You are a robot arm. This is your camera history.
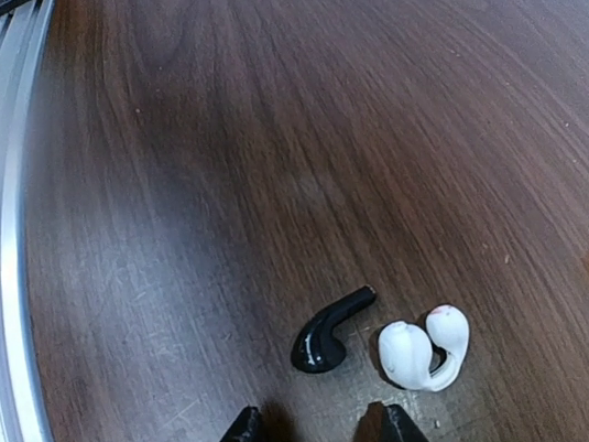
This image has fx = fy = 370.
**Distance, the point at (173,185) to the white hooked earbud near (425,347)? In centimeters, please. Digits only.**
10.1

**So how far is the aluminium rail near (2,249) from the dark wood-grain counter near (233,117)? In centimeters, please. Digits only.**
11.4

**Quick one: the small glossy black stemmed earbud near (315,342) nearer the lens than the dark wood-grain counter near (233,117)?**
Yes

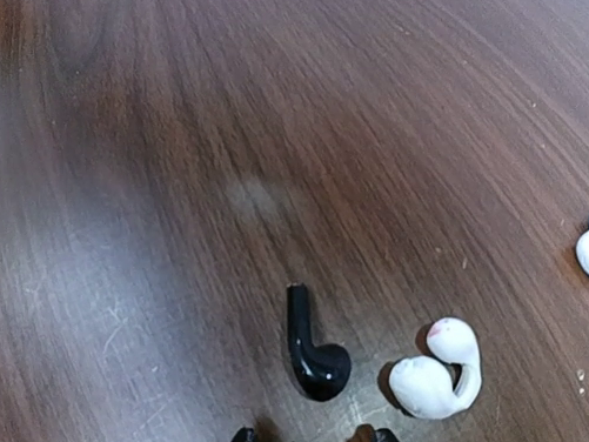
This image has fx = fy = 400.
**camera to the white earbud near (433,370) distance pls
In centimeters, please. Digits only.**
8.9

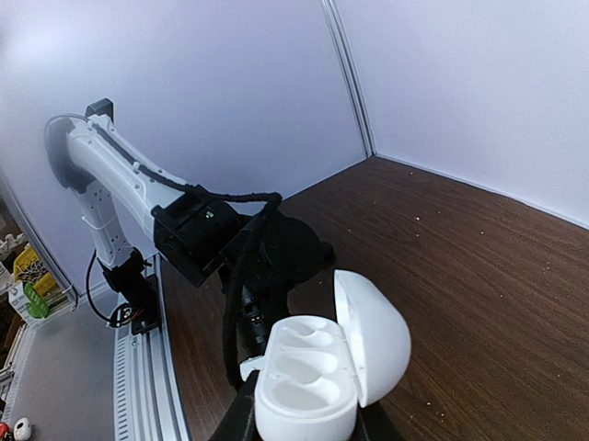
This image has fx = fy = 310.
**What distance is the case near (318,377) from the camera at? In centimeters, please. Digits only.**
7.3

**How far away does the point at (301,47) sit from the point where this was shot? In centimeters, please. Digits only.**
79.8

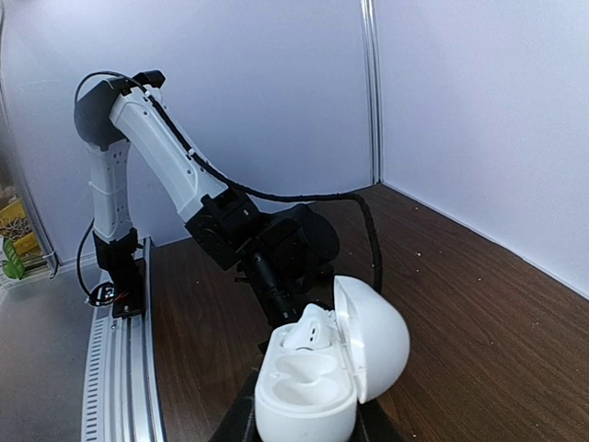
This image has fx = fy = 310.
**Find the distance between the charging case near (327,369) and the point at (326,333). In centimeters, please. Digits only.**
1.5

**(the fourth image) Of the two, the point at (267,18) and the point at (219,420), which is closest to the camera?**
point at (219,420)

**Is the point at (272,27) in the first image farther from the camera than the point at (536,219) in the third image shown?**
No

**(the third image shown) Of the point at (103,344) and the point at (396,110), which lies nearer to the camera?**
point at (103,344)

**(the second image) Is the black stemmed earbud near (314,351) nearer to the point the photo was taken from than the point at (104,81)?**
Yes

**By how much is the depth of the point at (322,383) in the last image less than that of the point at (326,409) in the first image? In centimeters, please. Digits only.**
2.7

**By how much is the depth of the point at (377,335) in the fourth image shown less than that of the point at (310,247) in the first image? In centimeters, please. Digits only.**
4.3

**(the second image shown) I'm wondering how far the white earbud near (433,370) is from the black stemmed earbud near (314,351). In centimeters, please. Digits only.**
3.2

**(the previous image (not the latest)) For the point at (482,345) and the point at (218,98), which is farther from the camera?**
point at (218,98)

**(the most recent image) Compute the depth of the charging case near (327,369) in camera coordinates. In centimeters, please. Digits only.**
7.5

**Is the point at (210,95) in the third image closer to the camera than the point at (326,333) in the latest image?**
No

